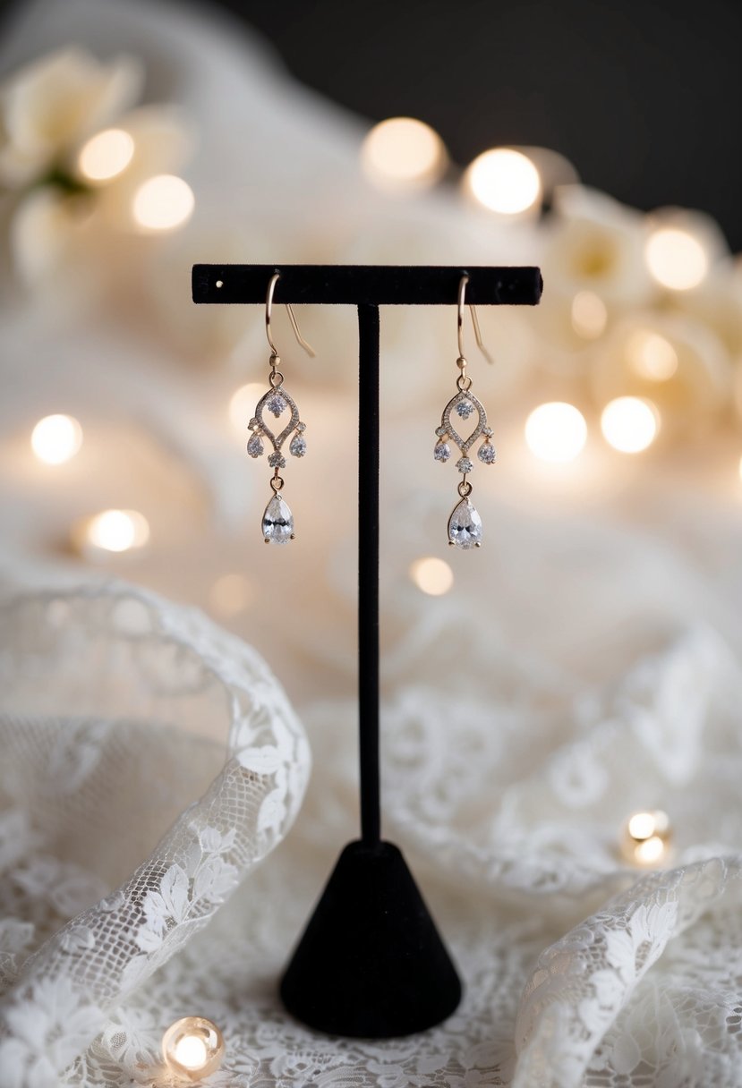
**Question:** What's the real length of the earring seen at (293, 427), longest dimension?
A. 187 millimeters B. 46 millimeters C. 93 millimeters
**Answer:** B.

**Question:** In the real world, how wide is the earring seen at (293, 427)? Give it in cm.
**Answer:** 0.9 centimeters

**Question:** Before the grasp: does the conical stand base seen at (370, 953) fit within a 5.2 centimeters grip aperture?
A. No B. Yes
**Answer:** B.

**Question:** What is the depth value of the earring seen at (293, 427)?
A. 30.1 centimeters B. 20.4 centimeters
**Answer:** A.

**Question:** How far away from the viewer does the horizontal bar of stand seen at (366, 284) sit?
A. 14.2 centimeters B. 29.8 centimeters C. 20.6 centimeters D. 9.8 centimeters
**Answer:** B.

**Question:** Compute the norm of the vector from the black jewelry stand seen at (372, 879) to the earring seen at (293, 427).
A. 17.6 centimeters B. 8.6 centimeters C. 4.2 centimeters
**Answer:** B.

